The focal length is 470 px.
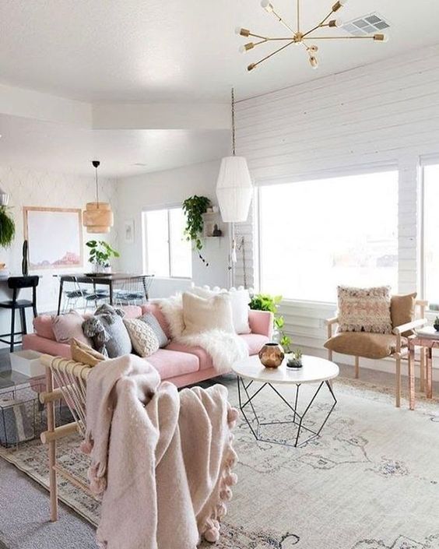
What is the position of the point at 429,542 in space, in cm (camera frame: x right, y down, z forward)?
(93, 119, 207)

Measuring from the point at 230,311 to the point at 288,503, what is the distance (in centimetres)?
219

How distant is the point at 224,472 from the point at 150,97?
4.56 m

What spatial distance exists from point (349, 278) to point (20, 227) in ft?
18.0

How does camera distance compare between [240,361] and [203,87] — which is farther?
[203,87]

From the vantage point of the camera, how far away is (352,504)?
2.39 metres

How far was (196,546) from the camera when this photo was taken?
1.96 metres

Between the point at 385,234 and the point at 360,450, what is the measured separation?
2609mm

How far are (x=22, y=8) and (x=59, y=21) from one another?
0.28 meters

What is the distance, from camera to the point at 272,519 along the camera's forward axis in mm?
2264

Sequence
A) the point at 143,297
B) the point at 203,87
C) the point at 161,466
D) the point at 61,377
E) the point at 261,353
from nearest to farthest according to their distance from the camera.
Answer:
the point at 161,466
the point at 61,377
the point at 261,353
the point at 203,87
the point at 143,297

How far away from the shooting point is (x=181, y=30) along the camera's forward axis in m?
3.79

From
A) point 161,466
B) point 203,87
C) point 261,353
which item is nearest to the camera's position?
point 161,466

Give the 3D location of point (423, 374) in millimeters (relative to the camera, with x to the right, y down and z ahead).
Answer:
(1803, 883, 4125)

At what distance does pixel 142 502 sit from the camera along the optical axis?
1.67 m

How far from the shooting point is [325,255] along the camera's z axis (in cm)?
551

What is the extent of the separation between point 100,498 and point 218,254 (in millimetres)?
5675

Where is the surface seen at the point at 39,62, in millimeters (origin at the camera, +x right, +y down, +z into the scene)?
(-1684, -1979, 4352)

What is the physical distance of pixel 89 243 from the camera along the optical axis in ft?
27.5

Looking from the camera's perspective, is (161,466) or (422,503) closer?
(161,466)

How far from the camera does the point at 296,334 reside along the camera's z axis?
5625 mm

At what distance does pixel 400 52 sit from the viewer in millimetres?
4438

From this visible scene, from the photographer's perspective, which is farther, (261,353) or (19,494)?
(261,353)
